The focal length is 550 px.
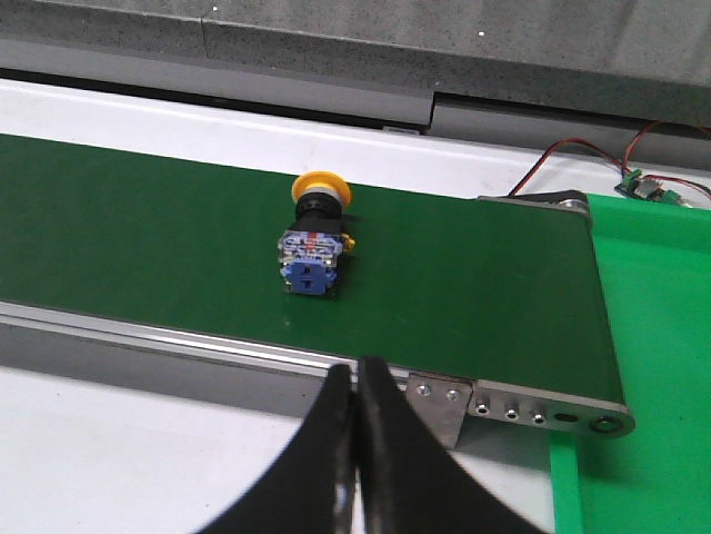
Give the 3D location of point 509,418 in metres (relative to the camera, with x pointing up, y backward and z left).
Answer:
(-0.085, -0.285, -0.081)

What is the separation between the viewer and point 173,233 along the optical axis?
13.85 inches

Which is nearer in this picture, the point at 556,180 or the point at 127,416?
the point at 127,416

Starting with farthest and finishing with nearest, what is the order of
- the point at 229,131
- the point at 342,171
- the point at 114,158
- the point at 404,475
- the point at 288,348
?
the point at 229,131 > the point at 342,171 > the point at 114,158 > the point at 288,348 > the point at 404,475

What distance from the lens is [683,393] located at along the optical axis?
0.357m

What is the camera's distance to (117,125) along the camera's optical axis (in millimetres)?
553

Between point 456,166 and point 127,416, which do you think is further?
point 456,166

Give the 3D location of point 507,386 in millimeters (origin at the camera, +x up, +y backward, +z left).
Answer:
(-67, -280, -79)

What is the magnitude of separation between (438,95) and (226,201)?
10.83 inches

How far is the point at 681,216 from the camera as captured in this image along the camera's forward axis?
0.440 meters

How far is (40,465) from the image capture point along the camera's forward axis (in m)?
0.310

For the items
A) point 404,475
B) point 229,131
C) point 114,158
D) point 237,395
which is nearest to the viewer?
point 404,475

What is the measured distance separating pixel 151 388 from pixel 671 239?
16.15 inches

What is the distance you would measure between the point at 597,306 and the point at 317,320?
16.3 cm

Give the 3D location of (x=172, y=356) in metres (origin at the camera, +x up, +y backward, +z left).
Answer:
(-0.058, -0.312, 0.102)

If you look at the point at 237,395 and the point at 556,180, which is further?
the point at 556,180

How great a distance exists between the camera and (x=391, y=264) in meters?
0.340

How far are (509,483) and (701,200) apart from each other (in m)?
0.342

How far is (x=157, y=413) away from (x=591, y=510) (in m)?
0.256

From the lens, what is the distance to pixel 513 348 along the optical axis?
0.297 meters

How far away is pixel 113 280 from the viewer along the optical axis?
32.2 cm

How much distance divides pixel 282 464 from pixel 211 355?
23.8 cm

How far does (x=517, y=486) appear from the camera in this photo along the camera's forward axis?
0.313 meters
